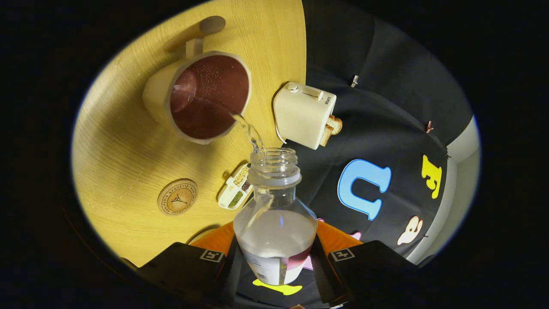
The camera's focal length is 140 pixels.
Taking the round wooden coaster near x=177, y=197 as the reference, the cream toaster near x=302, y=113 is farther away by 5.4 inches.
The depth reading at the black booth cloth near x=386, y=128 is 26.8 inches.
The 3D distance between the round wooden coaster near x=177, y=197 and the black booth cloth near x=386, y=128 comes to 40.9 inches.
